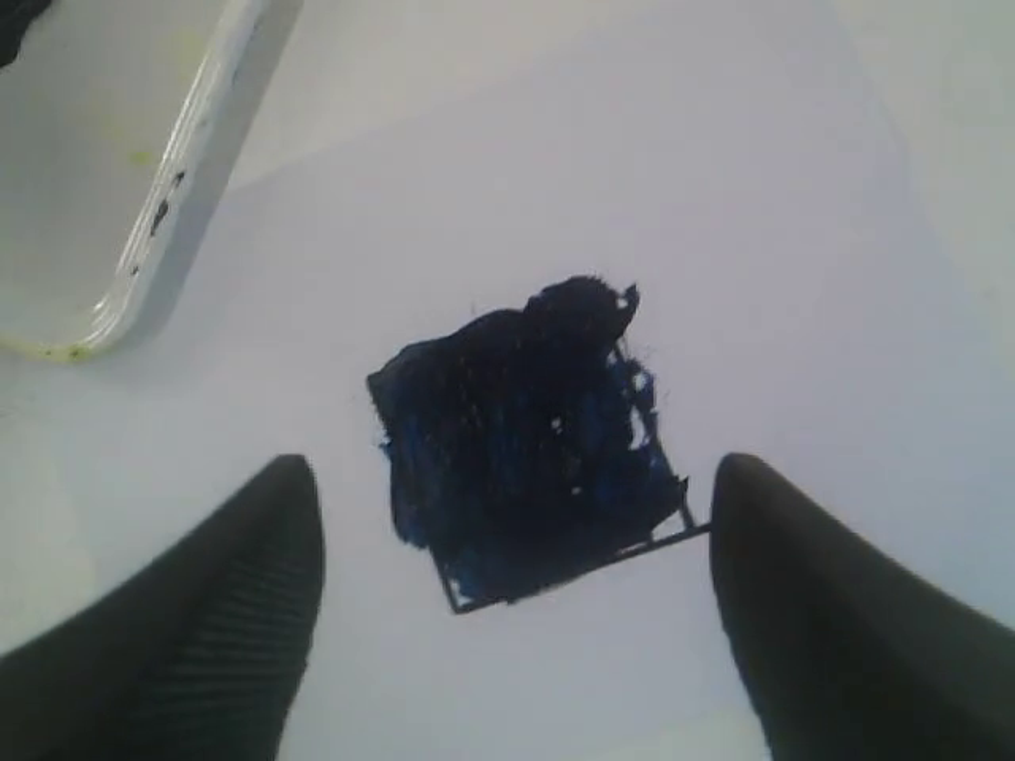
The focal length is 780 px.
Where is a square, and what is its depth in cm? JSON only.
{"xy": [524, 444], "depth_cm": 25.4}
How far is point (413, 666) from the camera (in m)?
0.253
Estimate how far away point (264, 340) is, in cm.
27.6
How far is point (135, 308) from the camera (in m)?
0.282
